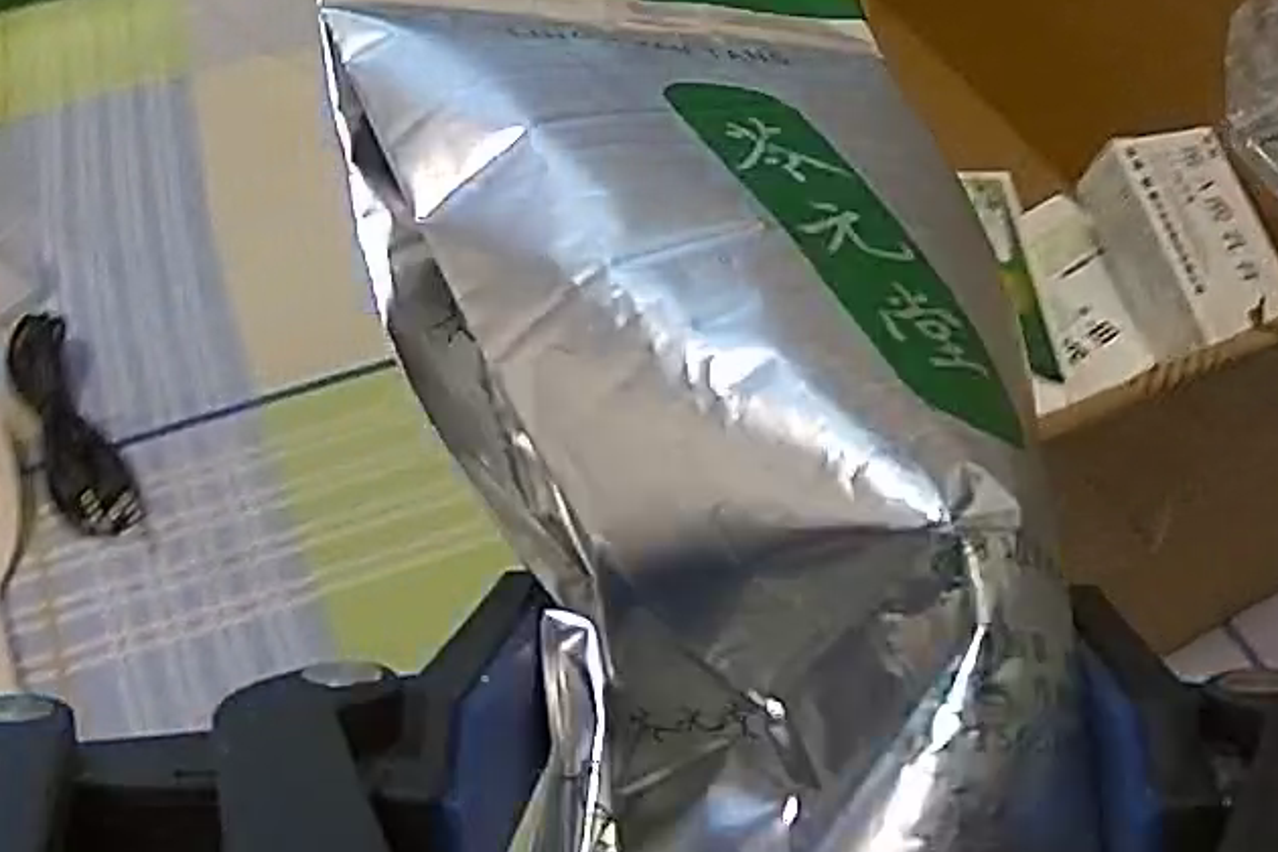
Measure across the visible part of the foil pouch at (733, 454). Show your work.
Real span ~ 5.0 cm
Edge pixels: (502, 524), (1023, 368)
Span in the image = sqrt((1023 - 502)**2 + (524 - 368)**2) = 544 px
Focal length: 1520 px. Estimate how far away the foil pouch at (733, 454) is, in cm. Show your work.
Depth = focal length * real span / span in the image = 1520 * 5.0 / 544 = 14.0 cm
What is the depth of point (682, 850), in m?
0.119
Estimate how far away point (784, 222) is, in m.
0.145
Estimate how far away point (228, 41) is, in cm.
54.8
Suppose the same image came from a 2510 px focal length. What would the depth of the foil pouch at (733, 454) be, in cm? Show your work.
Depth = focal length * real span / span in the image = 2510 * 5.0 / 544 = 23.1 cm
